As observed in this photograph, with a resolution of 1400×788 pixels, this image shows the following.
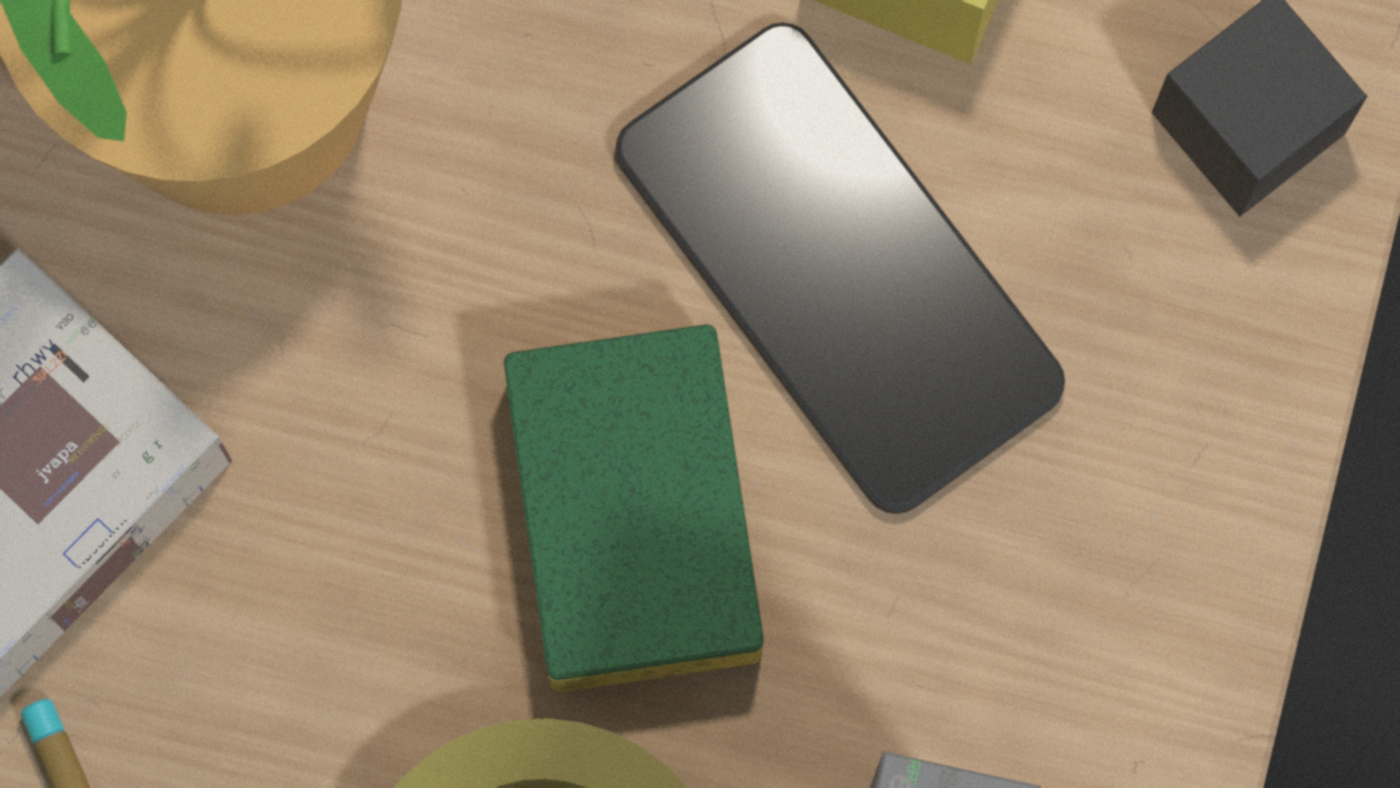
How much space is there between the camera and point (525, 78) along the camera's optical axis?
124.1 cm

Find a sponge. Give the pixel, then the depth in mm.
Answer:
[633, 508], 1181 mm

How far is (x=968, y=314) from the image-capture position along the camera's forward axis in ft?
4.00

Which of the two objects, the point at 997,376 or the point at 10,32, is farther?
the point at 997,376

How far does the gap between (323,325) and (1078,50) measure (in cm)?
24.7

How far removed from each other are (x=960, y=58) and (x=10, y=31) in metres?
0.29

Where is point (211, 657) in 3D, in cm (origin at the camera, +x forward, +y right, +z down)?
(120.3, -14.6, 7.9)

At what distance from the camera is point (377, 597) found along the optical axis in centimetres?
120.7

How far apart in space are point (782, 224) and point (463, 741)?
186 millimetres

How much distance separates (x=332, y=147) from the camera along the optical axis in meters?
1.17

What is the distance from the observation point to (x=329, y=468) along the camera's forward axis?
1.22 metres

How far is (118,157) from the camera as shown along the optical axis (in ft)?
3.70

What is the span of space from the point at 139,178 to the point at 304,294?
0.319 ft

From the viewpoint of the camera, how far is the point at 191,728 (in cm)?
119.9

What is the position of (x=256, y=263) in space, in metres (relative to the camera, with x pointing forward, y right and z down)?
(1.229, -0.135, -0.040)

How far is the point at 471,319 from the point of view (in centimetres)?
122.5

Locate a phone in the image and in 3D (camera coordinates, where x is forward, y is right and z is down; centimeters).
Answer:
(840, 267), at (122.1, 4.2, -3.8)
